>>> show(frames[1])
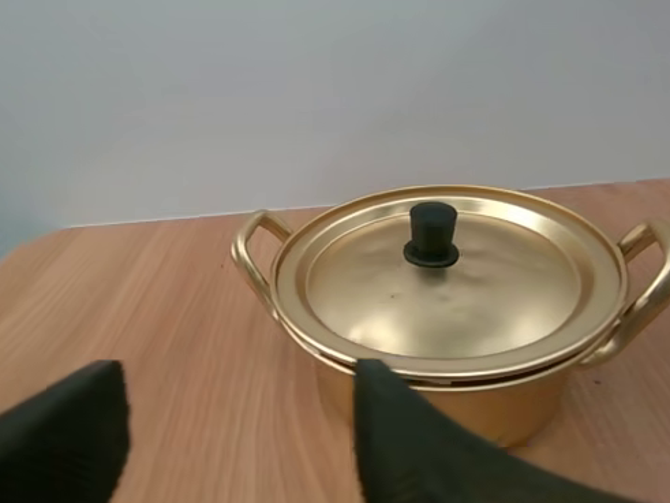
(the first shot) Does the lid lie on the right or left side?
Right
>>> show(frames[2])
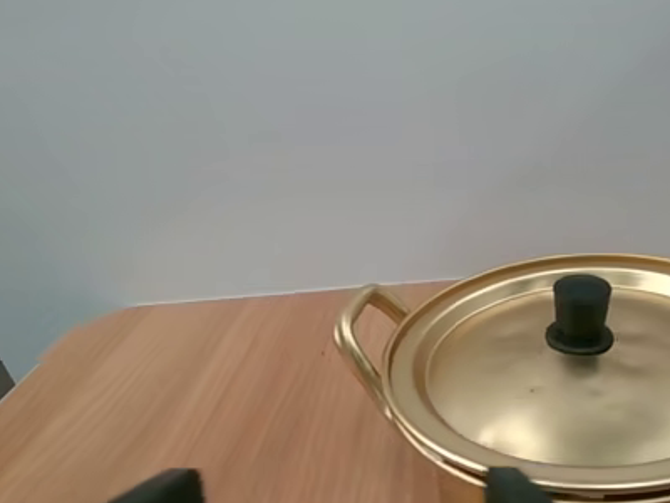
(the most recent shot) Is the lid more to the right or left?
Right
